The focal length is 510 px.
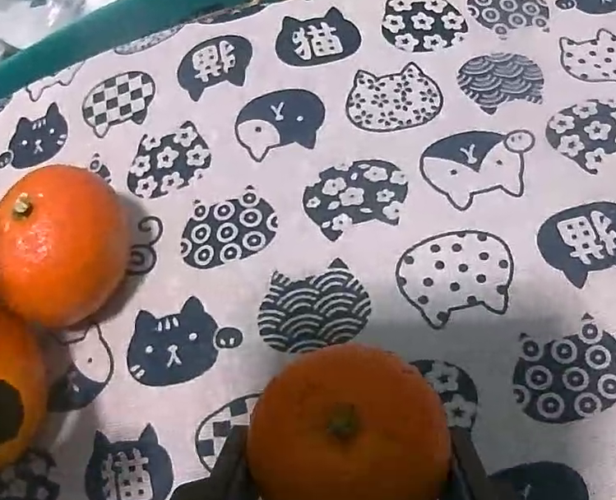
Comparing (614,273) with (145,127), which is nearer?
(614,273)

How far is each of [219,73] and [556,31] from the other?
16.5cm

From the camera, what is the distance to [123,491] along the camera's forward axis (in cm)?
15.9

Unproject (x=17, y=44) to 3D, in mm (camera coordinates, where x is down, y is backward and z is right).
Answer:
(-199, -392, -271)

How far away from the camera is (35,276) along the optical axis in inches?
6.38

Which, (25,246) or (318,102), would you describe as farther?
(318,102)

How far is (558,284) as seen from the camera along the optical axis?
162 millimetres

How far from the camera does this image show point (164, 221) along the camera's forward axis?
214 millimetres

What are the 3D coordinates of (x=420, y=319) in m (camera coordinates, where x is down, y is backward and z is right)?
(0.023, -0.170, 0.038)

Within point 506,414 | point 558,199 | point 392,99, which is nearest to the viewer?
point 506,414

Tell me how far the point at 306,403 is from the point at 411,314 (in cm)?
8.5

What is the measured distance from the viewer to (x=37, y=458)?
0.563 ft

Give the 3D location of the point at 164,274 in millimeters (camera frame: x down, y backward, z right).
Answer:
(9, -202, -59)

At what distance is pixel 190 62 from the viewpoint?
23.8 centimetres

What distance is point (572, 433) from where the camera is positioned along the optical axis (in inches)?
5.32

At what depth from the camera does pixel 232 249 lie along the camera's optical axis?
0.654ft

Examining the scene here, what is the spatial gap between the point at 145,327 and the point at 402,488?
0.443 ft

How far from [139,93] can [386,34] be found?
0.124 m

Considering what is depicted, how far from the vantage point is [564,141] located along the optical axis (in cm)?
18.6

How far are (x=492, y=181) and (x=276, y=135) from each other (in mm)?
93

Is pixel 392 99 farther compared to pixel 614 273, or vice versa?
pixel 392 99

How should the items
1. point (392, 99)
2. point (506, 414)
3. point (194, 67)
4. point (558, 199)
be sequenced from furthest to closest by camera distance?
point (194, 67) → point (392, 99) → point (558, 199) → point (506, 414)

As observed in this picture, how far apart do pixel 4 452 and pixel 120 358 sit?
0.060 metres
